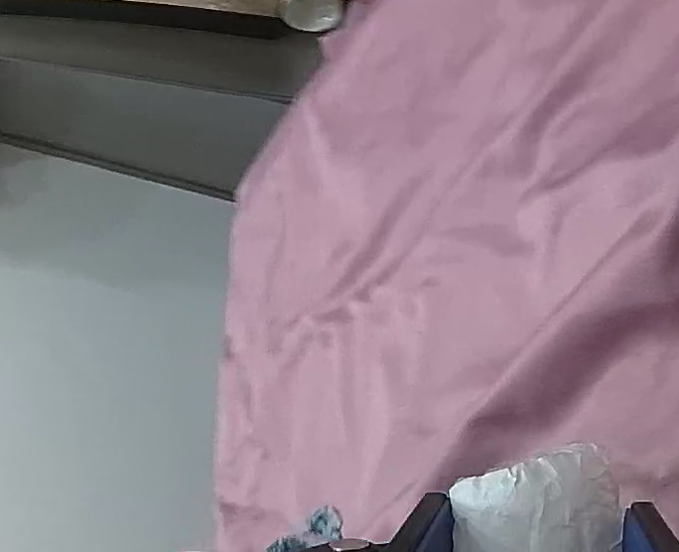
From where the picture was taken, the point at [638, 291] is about 19.3cm away.
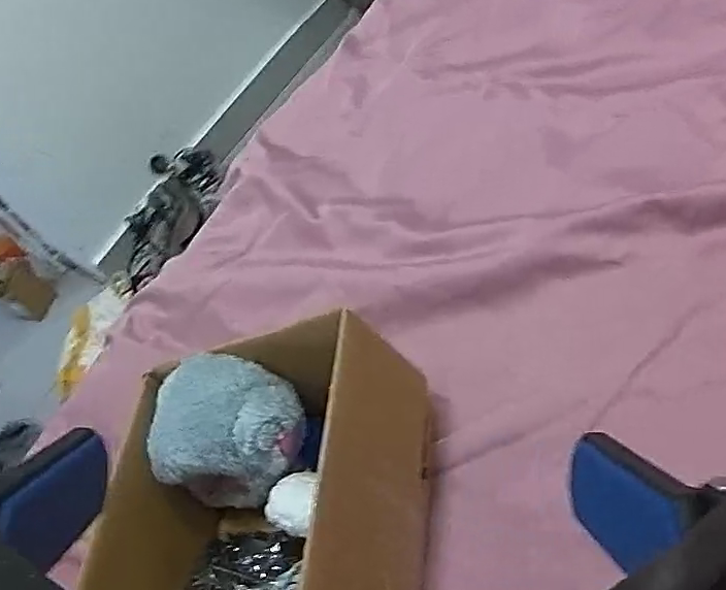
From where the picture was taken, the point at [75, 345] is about 126.6cm away.
